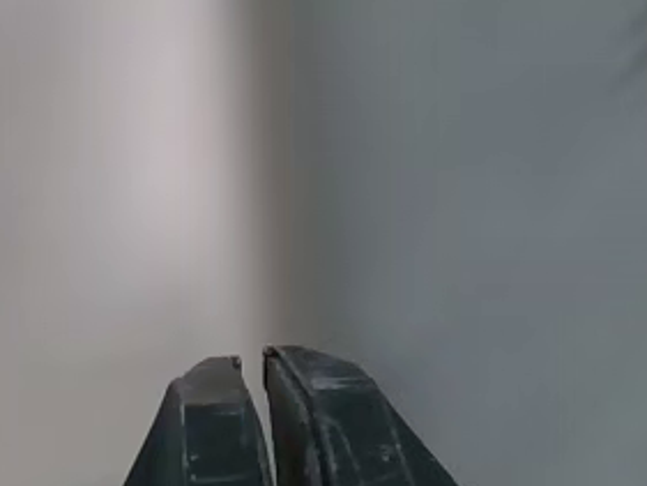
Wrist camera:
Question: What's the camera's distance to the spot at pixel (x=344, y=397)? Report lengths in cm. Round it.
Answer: roughly 8 cm

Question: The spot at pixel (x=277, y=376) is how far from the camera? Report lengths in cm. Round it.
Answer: roughly 9 cm

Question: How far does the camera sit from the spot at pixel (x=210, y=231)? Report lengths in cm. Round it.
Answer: roughly 15 cm

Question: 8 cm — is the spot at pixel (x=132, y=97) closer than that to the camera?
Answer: no

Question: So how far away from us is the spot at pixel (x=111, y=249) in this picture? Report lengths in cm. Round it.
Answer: roughly 15 cm

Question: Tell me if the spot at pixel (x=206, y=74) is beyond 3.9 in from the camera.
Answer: yes

